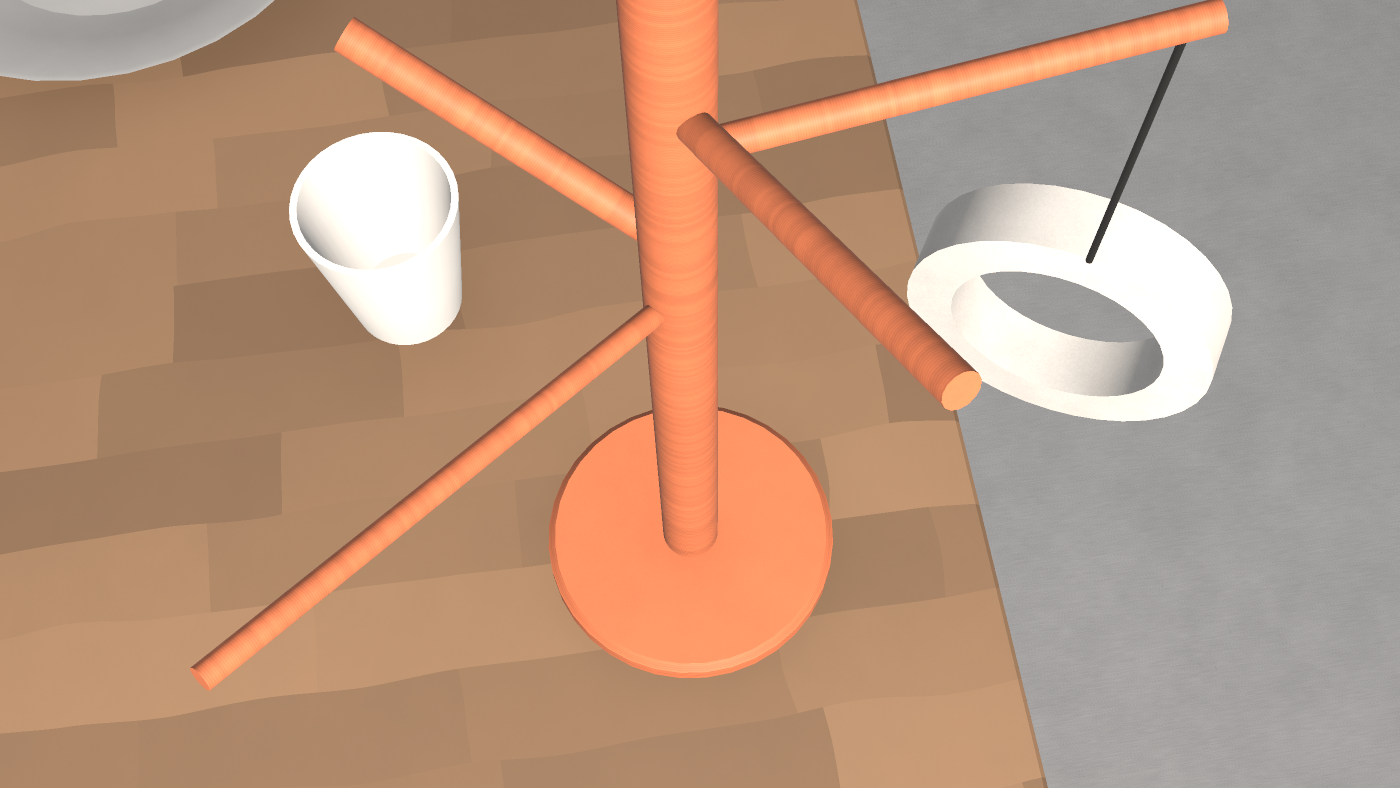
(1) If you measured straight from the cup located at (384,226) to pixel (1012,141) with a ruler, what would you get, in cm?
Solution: 112.8cm
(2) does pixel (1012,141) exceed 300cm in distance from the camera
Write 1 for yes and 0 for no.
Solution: 0
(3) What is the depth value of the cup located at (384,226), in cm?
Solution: 70.1cm
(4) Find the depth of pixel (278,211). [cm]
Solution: 73.4cm
